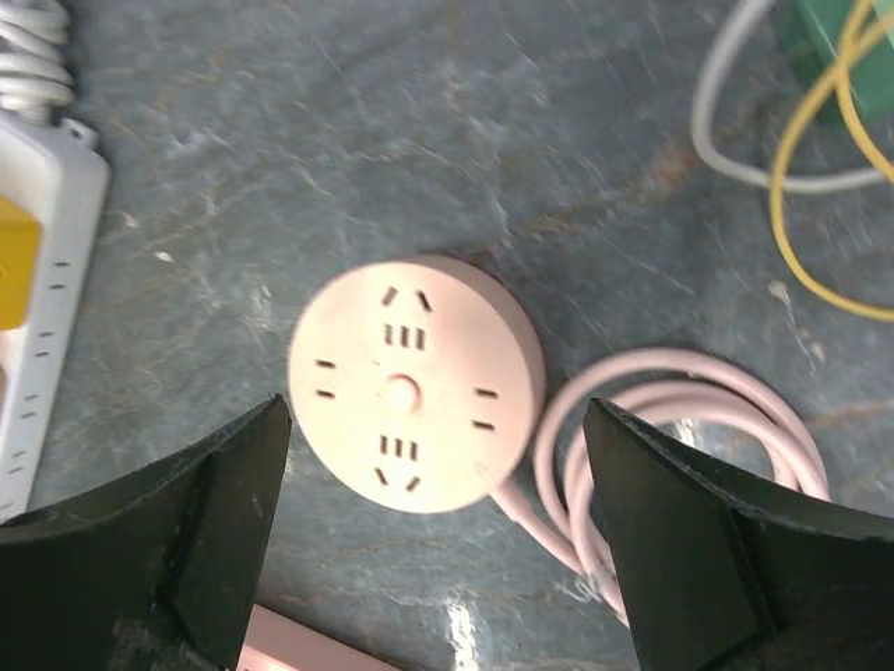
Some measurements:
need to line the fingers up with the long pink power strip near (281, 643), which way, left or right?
Left.
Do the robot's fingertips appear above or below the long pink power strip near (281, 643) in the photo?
Above.
